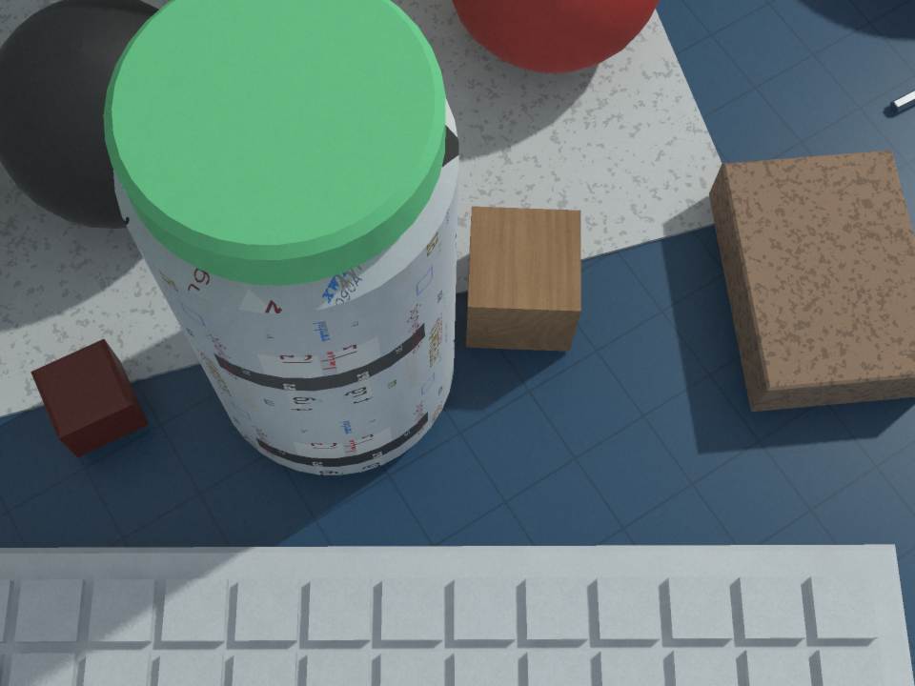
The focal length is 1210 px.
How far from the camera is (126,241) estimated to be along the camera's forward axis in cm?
37.1

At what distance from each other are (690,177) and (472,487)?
12.2 cm

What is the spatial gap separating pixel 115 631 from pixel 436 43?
0.210 m

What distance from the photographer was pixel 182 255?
22.3 cm

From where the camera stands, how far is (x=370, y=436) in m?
0.313

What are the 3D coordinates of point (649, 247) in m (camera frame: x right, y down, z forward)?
(0.060, -0.030, 0.374)

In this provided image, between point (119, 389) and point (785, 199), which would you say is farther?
point (785, 199)

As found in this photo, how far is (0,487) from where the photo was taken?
1.130ft

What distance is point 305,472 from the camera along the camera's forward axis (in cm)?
33.9

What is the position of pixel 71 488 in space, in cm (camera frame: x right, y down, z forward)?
(-11.0, 4.2, 34.5)

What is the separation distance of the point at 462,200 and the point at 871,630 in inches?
6.78

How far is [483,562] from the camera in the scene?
1.064 feet

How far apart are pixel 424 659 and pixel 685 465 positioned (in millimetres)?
95

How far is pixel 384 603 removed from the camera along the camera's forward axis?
0.317m

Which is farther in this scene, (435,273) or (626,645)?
(626,645)

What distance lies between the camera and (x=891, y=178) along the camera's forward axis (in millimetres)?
359

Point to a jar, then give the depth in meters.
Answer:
[297, 215], 0.214 meters

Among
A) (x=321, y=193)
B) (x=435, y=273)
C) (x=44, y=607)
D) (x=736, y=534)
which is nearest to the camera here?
(x=321, y=193)
